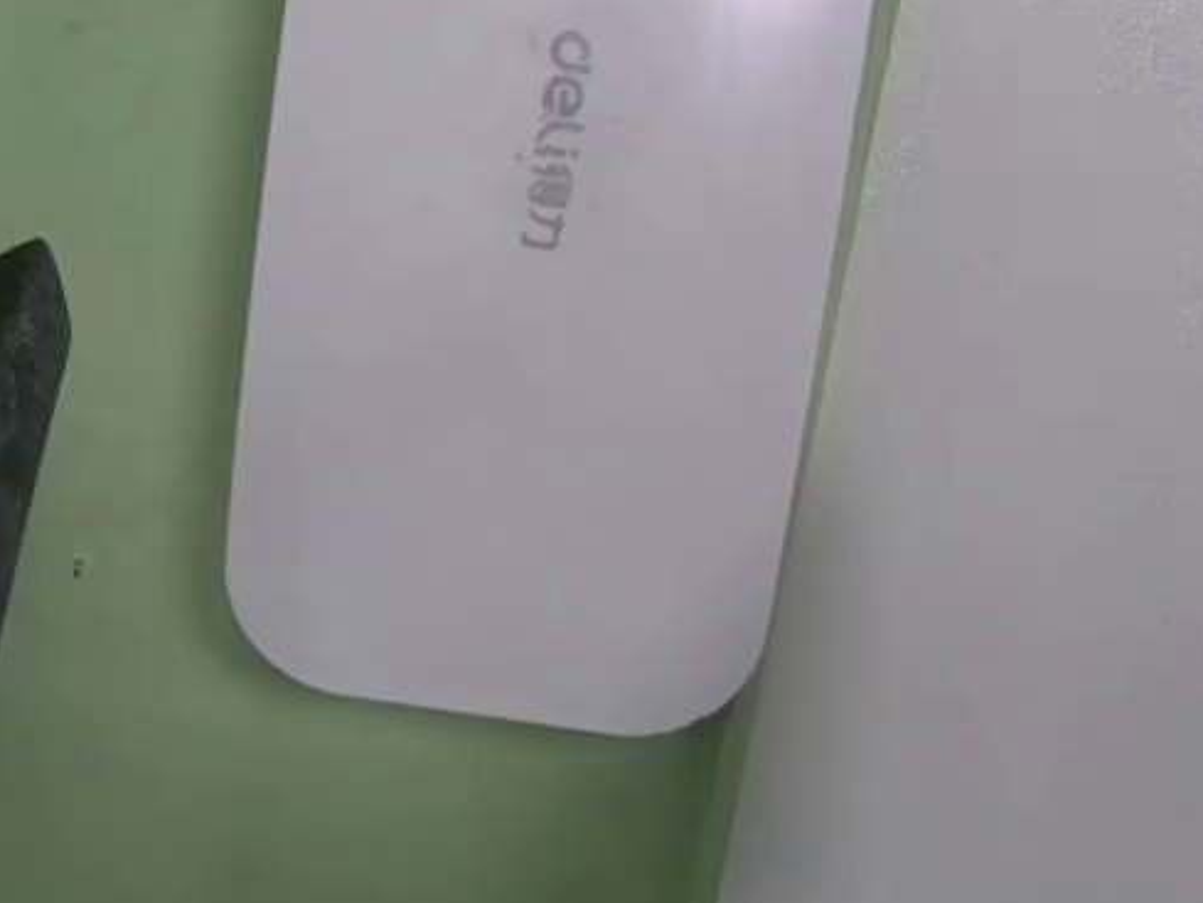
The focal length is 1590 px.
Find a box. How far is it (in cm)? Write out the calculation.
Pixel: (549, 451)
Opposite edges: (277, 73), (849, 157)
Apparent span = sqrt((849 - 277)^2 + (157 - 73)^2) = 578 px
Real span: about 6.0 cm
Depth = focal length * real span / apparent span = 1590 * 6.0 / 578 = 16.5 cm
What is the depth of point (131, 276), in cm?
19.7
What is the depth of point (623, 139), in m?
0.163
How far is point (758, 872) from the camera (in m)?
0.207
